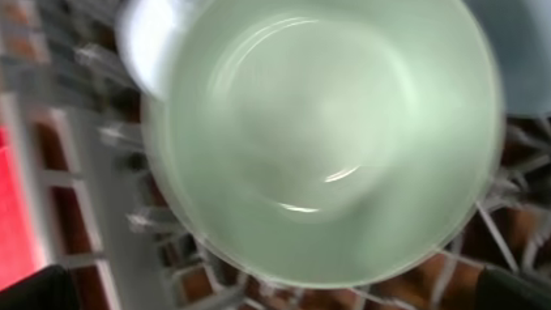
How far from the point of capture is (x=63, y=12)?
1.076 ft

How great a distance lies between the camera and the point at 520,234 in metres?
0.239

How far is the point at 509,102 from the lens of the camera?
0.188m

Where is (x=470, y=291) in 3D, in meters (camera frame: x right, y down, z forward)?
(0.112, 0.078, 0.246)

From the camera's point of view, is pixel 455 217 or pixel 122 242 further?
pixel 122 242

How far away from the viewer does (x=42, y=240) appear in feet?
0.740

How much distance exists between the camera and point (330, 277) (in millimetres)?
154

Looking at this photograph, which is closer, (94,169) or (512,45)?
(512,45)

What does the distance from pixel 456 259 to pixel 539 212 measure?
5.1 centimetres

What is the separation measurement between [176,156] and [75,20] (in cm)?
25.1

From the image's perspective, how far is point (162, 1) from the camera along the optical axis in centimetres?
19.1

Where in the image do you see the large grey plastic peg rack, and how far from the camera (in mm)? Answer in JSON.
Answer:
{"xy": [114, 283], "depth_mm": 255}

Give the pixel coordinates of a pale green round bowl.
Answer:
(316,114)

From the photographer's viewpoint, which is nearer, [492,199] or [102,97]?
[492,199]

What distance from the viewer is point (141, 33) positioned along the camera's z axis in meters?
0.208

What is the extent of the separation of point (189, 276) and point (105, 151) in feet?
0.349

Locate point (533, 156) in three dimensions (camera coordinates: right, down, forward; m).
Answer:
(0.144, 0.001, 0.236)

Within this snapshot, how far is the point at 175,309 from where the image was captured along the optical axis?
28.6 centimetres

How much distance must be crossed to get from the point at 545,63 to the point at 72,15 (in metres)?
0.333
